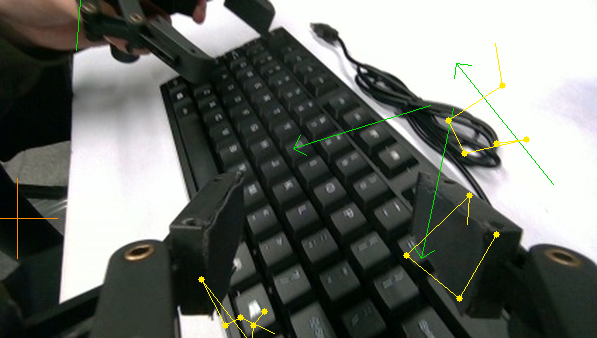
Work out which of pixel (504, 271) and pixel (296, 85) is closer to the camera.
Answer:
pixel (504, 271)
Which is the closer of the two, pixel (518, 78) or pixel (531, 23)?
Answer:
pixel (518, 78)
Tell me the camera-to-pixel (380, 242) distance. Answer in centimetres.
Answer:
13.9
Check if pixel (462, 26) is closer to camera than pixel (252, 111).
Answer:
No.
